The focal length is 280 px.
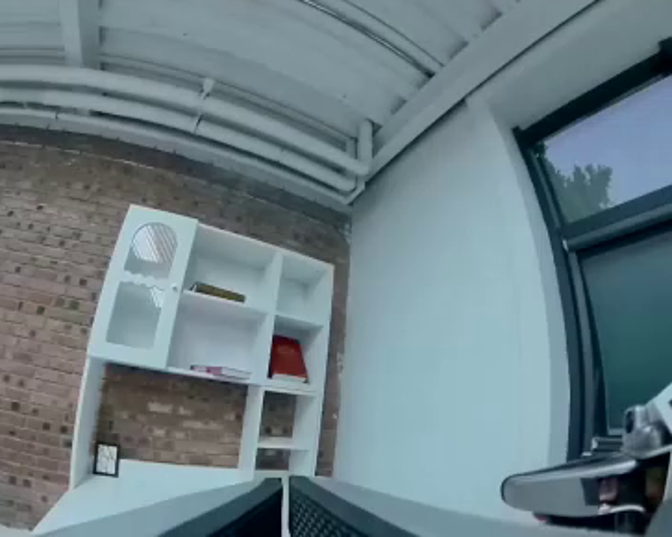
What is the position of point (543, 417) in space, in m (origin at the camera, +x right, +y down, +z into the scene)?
(0.663, 0.415, 0.702)

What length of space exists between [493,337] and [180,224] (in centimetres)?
134.4

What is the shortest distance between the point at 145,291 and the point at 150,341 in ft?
0.659

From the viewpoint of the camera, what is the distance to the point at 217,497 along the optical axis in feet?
0.229

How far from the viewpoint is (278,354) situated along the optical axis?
4.175 feet

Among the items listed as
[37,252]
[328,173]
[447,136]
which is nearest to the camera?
[37,252]

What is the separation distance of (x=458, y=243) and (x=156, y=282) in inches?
51.37

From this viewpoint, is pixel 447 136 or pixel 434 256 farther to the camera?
pixel 447 136

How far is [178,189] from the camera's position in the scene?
1.507m

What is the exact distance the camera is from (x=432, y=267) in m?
1.379

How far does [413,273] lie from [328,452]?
1.152 metres

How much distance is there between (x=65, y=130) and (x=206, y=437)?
2.024 m

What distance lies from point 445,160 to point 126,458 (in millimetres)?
2185

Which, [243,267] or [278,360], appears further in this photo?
[243,267]

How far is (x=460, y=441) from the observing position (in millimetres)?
928

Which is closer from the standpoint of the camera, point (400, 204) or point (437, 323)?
point (437, 323)

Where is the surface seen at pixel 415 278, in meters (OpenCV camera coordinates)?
(0.407, 0.044, 1.447)

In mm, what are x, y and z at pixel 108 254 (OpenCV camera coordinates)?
(-1131, -129, 1165)

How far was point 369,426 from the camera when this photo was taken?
1.332m

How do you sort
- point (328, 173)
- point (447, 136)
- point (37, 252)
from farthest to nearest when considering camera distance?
point (328, 173), point (447, 136), point (37, 252)

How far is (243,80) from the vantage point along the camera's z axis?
1568 mm

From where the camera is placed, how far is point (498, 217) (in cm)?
114.7

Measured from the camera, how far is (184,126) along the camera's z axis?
53.84 inches
